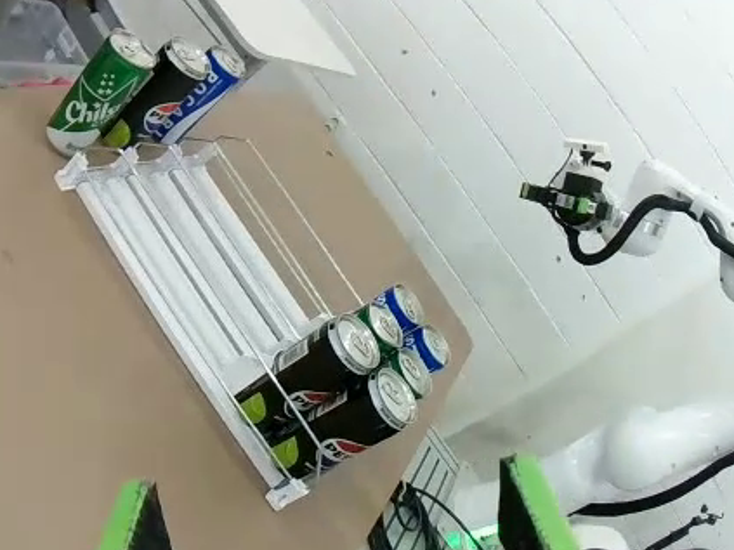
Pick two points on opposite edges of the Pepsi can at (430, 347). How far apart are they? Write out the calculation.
Actual size ≈ 5.1 cm
Edge pixels: (412, 330), (446, 363)
Size in pixels = √((446 − 412)² + (363 − 330)²) = 47 px
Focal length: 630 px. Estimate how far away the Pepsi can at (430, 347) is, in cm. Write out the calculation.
Depth = focal length × actual size ÷ size in pixels = 630 × 5.1 ÷ 47 = 68.4 cm
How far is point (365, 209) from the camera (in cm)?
110.2
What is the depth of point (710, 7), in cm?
157.2
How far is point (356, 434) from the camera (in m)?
0.520
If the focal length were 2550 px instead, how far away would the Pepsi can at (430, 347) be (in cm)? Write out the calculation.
Depth = focal length × actual size ÷ size in pixels = 2550 × 5.1 ÷ 47 = 276.7 cm
